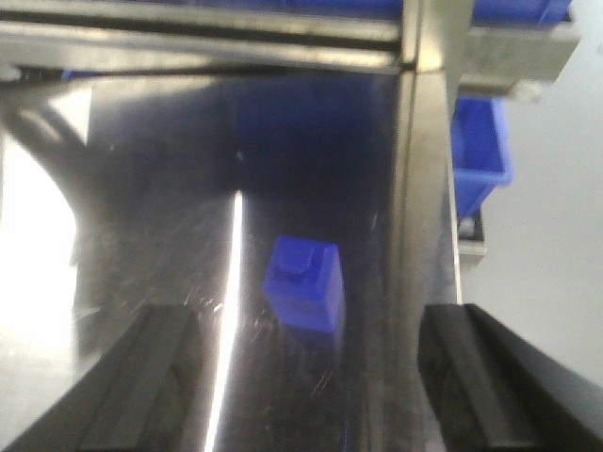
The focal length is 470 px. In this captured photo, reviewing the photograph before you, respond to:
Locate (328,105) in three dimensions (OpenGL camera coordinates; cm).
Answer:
(2.9, 11.1, -50.1)

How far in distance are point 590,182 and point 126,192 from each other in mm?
1217

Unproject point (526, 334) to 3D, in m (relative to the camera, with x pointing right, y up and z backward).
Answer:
(0.508, -0.285, -1.062)

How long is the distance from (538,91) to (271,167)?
366mm

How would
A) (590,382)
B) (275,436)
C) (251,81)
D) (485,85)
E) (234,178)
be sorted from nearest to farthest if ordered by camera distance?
(590,382) → (275,436) → (234,178) → (251,81) → (485,85)

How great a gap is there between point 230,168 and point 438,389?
1.278 feet

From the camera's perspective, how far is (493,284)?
3.691 feet

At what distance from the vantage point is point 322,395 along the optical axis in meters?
0.343

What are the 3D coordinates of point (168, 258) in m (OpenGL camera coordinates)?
(-0.119, -0.044, -0.416)

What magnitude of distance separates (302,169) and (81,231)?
8.57 inches

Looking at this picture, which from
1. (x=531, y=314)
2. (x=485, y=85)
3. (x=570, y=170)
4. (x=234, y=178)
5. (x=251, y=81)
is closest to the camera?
(x=234, y=178)

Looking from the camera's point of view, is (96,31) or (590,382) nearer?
(590,382)

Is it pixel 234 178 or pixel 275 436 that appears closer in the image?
pixel 275 436

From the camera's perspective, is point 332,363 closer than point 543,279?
Yes

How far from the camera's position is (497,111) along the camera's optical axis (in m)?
1.036

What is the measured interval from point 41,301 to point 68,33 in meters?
0.319

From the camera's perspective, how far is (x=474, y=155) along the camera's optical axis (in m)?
1.087

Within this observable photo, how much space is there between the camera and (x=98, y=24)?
0.555 metres

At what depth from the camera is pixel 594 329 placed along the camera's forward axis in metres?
1.053

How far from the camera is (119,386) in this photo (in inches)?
3.29

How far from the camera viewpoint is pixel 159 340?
0.096 meters

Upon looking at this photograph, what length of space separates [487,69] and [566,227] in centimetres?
79.9

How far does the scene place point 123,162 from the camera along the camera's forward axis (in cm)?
48.4
